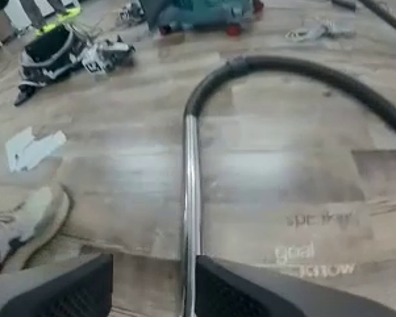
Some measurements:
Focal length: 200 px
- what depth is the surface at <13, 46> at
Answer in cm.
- I'd estimate 188.9 centimeters.
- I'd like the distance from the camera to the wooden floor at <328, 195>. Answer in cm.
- Estimated at 30.0 centimeters.
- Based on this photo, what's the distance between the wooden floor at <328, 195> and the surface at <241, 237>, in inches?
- I'd say 6.1 inches.
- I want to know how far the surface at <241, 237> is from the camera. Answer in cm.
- Roughly 28.4 centimeters.
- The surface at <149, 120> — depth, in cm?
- Somewhere near 46.4 centimeters.
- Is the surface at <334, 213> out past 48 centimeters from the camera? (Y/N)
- N
